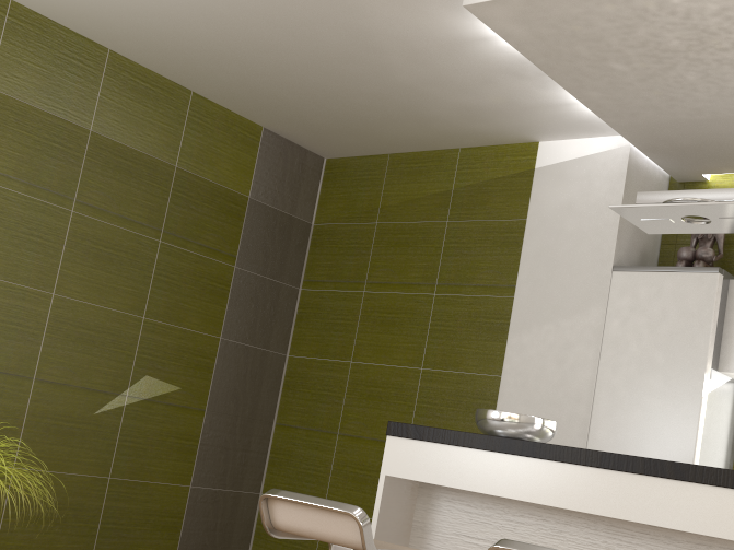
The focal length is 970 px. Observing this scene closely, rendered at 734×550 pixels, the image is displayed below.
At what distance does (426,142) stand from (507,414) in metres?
2.39

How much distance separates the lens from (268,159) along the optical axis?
5792 millimetres

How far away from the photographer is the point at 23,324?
4.68 meters

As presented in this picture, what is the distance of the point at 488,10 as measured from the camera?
11.8 feet

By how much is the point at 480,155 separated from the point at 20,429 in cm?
272

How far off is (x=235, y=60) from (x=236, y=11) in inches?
22.4

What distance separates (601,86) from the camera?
405 centimetres

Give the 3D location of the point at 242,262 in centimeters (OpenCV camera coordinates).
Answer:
(-71, -7, 565)

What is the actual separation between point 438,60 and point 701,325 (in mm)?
1664

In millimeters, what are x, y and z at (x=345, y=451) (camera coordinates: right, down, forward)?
(-122, 989, 5425)

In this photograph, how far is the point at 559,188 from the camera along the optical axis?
16.2 ft

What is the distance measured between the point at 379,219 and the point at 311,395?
1.11m

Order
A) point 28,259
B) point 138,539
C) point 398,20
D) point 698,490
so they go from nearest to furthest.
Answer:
point 698,490 < point 398,20 < point 28,259 < point 138,539

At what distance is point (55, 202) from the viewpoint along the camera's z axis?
4.80 m

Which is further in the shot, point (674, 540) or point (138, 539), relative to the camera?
point (138, 539)

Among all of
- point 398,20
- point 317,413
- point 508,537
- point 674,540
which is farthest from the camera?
point 317,413

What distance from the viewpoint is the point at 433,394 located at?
16.8 feet

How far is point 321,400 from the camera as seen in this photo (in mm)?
5646

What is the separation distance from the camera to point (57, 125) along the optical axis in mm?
4805

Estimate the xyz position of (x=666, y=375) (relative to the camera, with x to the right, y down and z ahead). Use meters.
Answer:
(1.36, 0.45, 4.29)

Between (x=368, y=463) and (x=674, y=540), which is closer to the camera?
(x=674, y=540)

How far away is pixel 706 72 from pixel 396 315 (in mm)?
2295
